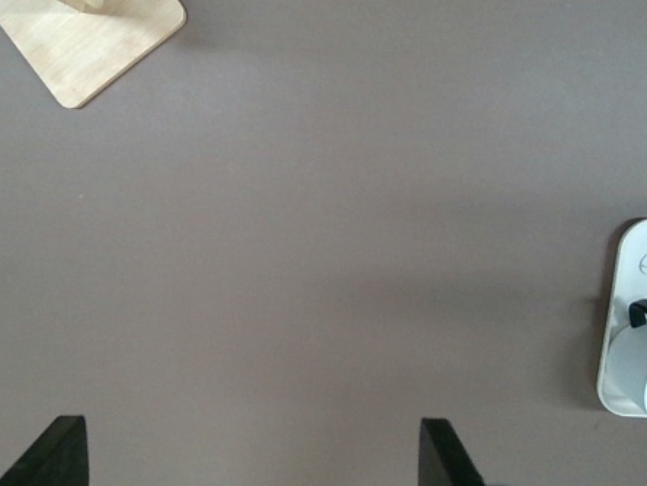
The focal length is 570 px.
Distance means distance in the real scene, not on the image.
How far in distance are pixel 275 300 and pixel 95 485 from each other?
12.41 inches

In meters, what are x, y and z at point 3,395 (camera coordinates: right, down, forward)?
(-0.371, 0.176, 0.629)

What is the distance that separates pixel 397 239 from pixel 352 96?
0.514ft

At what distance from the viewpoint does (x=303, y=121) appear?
582 mm

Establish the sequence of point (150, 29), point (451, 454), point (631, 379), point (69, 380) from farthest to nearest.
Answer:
point (69, 380) > point (631, 379) > point (150, 29) > point (451, 454)

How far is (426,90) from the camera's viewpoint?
580 millimetres

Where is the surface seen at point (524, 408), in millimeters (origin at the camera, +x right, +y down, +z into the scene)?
(225, 186, 649)

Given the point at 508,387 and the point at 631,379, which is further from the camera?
the point at 508,387

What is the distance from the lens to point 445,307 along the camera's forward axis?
2.047 feet

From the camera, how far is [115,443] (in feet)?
2.11

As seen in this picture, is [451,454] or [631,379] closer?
[451,454]

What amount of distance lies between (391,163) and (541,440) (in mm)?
360

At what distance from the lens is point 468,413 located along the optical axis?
648mm

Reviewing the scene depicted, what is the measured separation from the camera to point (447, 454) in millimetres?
132

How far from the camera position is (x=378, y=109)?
0.58 metres

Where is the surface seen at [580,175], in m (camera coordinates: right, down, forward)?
(0.267, -0.071, 0.601)

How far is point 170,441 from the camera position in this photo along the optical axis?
64.5 centimetres

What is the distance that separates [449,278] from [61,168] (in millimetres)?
433

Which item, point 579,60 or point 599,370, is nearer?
point 579,60

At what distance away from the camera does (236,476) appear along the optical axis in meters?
0.66

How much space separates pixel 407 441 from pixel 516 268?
231 millimetres

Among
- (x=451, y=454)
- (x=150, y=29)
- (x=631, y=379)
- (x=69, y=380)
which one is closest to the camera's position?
(x=451, y=454)

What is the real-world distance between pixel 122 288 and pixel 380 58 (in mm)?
368
